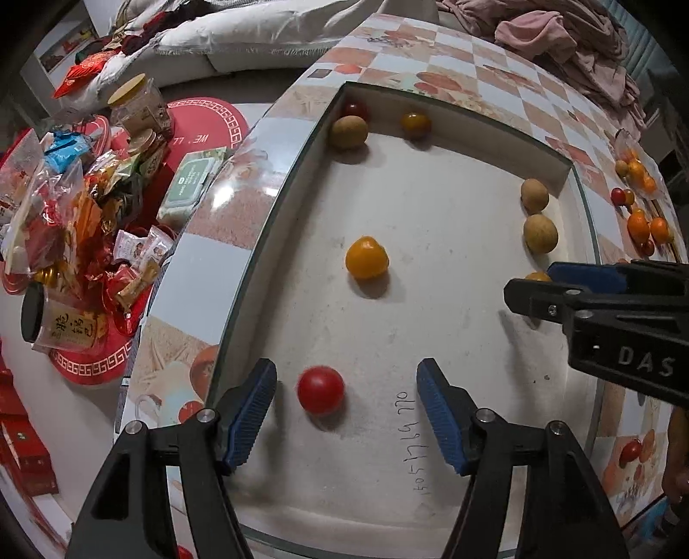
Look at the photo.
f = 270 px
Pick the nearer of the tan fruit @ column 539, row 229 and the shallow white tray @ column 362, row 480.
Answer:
the shallow white tray
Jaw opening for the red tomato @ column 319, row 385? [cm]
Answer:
around 2.1cm
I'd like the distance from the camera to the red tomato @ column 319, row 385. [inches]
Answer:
around 4.3in
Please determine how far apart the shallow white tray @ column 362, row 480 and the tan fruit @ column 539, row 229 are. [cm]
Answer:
around 18.2cm
